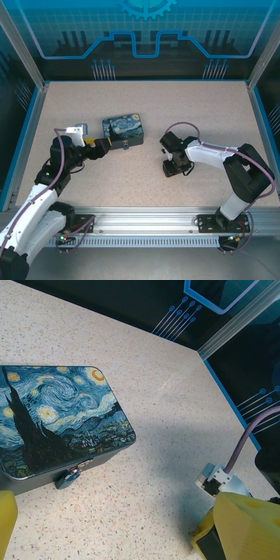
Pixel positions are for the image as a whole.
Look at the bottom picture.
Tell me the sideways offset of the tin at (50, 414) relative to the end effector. 71 millimeters left
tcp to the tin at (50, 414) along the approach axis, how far 155 millimeters
